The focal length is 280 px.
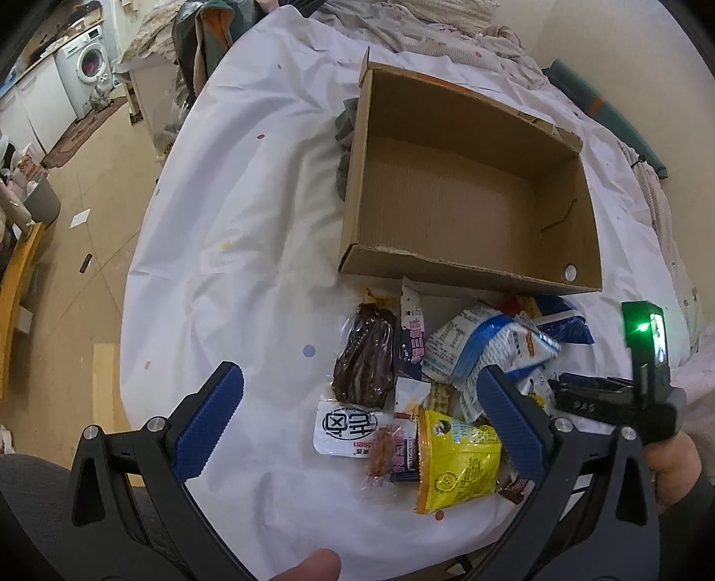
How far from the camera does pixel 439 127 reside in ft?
0.878

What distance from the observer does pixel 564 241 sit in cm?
28.0

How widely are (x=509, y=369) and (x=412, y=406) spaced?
0.086 m

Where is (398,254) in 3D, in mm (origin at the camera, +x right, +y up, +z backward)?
(26, 21, -177)

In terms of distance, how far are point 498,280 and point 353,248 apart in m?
0.130

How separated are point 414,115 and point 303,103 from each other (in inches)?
8.88

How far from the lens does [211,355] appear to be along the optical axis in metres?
0.205

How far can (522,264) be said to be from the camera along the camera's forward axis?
30.8 cm

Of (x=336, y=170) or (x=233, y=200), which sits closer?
(x=233, y=200)

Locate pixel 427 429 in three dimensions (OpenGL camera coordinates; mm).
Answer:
(53, -111, -188)

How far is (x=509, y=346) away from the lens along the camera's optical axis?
0.193m

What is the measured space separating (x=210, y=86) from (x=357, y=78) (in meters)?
0.286

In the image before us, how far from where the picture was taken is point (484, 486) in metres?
0.151

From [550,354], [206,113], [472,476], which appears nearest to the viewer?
[472,476]

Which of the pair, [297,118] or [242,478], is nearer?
[242,478]

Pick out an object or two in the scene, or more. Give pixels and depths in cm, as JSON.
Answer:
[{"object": "empty cardboard box", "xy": [447, 188], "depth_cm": 30.4}]

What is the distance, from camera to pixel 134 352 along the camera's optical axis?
0.193 meters

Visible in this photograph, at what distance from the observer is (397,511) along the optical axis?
17.1 cm
